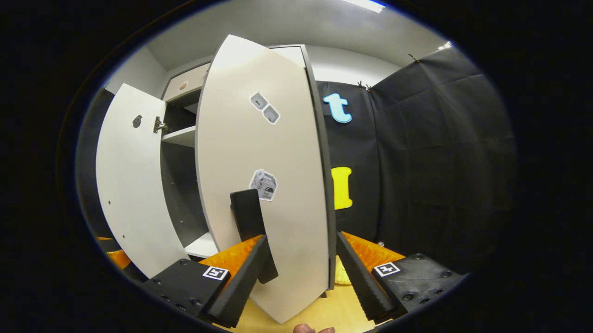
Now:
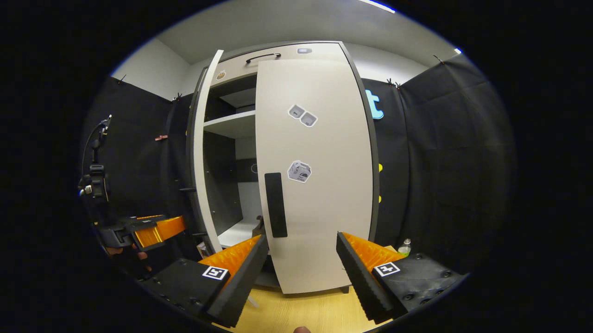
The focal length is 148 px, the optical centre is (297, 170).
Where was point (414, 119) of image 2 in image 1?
[384, 120]
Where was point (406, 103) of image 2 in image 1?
[375, 105]
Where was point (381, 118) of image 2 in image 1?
[349, 121]
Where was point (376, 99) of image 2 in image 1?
[344, 102]
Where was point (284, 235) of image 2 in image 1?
hidden
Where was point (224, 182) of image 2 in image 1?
[187, 193]
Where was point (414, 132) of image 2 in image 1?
[384, 134]
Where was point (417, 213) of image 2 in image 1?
[392, 214]
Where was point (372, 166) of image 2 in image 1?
[324, 173]
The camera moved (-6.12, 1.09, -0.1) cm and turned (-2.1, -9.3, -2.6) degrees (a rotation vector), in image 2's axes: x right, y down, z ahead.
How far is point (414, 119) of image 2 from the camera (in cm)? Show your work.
In image 1: (384, 120)
Lens distortion: too large to triangulate
Estimated depth ~ 75.7 cm
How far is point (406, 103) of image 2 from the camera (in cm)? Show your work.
In image 1: (375, 105)
Lens distortion: too large to triangulate
Estimated depth ~ 82.0 cm
